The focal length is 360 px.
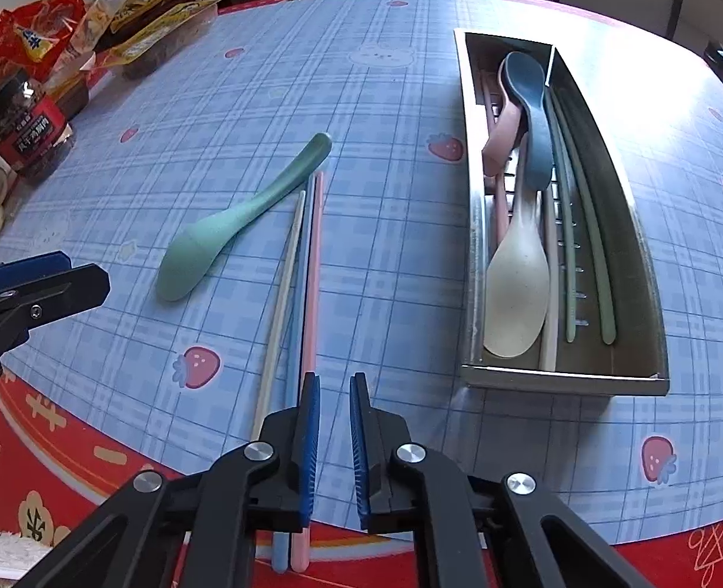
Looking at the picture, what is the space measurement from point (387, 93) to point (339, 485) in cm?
27.7

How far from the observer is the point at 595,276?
0.573 feet

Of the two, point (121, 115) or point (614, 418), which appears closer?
point (614, 418)

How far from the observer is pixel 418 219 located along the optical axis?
205mm

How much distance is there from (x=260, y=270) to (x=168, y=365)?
0.077 metres

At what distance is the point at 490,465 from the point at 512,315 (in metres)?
0.070

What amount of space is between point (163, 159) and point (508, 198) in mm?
277

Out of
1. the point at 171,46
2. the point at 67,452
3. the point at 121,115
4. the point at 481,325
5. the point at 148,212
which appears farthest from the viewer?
the point at 171,46

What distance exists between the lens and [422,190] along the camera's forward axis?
21.4cm

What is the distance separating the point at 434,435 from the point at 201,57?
481mm

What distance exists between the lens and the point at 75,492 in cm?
14.9

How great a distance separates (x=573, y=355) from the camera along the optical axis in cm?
15.8

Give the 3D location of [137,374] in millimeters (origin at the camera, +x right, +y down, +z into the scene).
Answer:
(-131, 48, 181)

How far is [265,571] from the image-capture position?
0.426ft

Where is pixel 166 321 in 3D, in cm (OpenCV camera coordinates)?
(-11.7, 1.7, 19.5)

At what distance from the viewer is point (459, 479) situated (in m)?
0.071

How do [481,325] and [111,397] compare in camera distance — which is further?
[111,397]

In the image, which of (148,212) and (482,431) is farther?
(148,212)

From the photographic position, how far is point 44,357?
0.194 m

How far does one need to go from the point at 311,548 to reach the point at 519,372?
0.389 feet

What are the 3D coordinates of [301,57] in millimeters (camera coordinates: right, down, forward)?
(-57, -245, 314)

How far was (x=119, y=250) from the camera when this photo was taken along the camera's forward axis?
0.227 m

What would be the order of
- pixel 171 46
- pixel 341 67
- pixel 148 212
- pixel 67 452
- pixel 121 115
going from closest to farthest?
pixel 67 452, pixel 148 212, pixel 341 67, pixel 121 115, pixel 171 46
